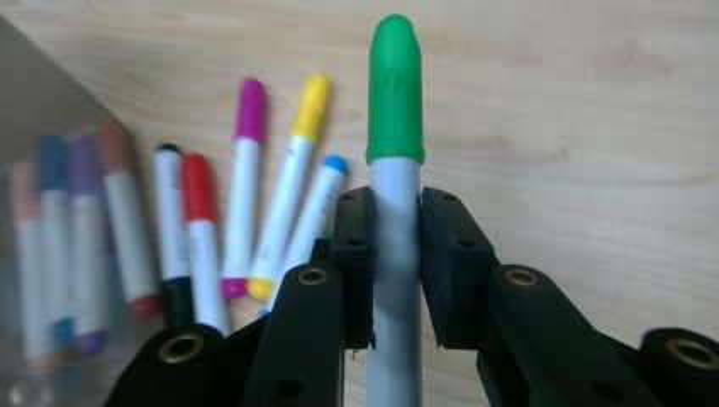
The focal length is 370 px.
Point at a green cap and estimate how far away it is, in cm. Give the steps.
Position in the image: (395, 55)
Edge pixels: (370, 89), (421, 89)
Span in pixels = 421 − 370 = 51 px
Physical span ≈ 1.7 cm
Depth = focal length × physical span ÷ span in pixels = 370 × 1.7 ÷ 51 = 12.3 cm
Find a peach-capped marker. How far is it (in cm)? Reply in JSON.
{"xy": [141, 285], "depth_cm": 19.3}
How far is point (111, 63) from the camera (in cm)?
28.3
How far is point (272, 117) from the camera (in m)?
0.238
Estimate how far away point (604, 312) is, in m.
0.167
